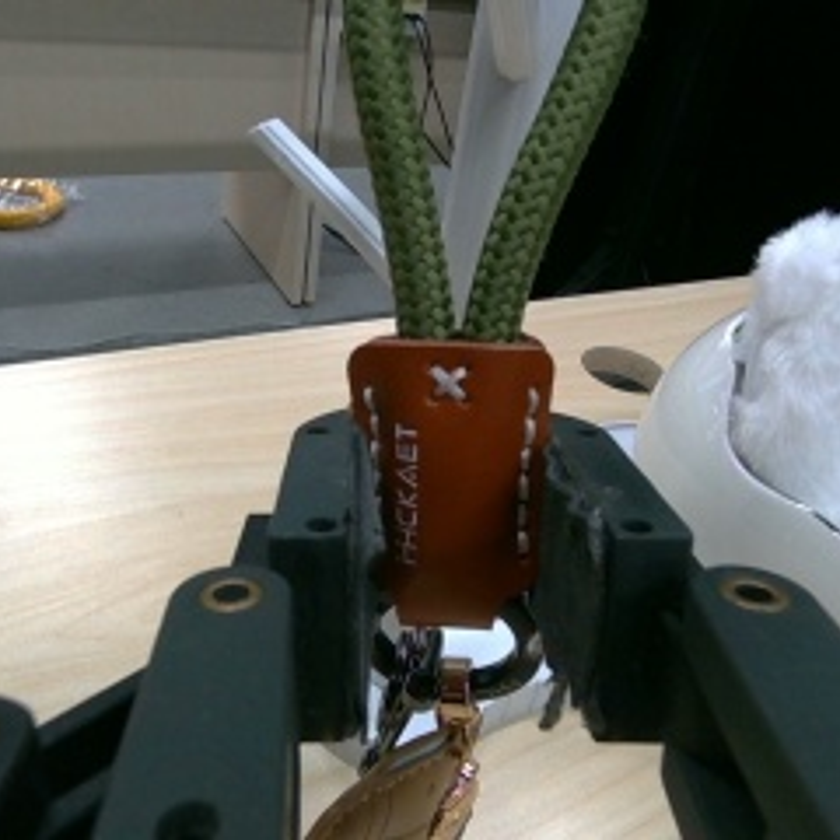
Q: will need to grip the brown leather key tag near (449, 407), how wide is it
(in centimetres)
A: 2.1 cm
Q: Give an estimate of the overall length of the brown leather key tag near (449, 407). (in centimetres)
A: 3.7 cm
